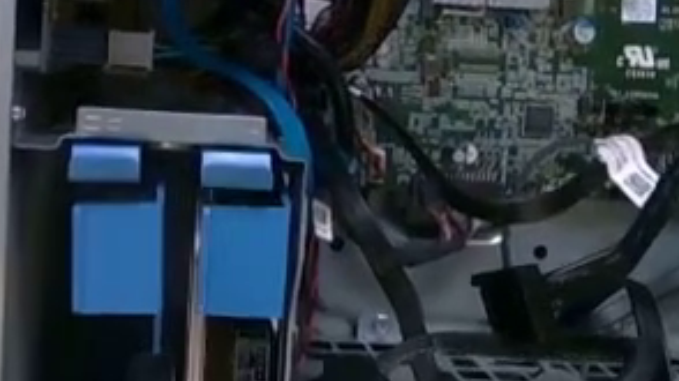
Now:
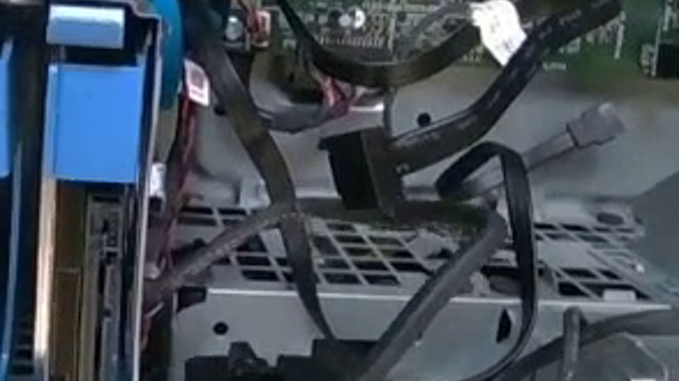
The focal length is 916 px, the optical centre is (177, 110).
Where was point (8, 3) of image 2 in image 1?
[159, 149]
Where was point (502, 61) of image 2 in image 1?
[633, 196]
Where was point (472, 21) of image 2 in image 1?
[598, 157]
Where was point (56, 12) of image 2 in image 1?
[209, 157]
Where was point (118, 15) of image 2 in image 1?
[266, 158]
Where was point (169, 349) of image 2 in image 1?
out of view
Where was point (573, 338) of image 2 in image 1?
out of view
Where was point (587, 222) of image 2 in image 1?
out of view
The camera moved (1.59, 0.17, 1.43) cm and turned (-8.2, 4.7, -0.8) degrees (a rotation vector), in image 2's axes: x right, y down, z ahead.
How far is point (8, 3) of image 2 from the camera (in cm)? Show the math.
In image 1: (159, 149)
Lens distortion: small
With the camera's turn undone = (159, 149) rotated by (8.2, -4.7, 0.8) degrees = (84, 17)
Disparity in x = 84 - 8 = 76 px
Pixels from centre = 84 - 177 = -93 px
Depth = (focal length * move right - pixels from centre * move ahead) / disparity = (916 * 1.59 - (-93) * 1.43) / 76 = (1456.44 - (-132.99)) / 76 = 1589.43 / 76 = 20.9 cm
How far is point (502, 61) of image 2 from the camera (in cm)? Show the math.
In image 1: (633, 196)
Lens distortion: small
With the camera's turn undone = (633, 196) rotated by (8.2, -4.7, 0.8) degrees = (541, 69)
Disparity in x = 541 - 502 = 39 px
Pixels from centre = 541 - 177 = 364 px
Depth = (focal length * move right - pixels from centre * move ahead) / disparity = (916 * 1.59 - 364 * 1.43) / 39 = (1456.44 - 520.52) / 39 = 935.92 / 39 = 24.0 cm
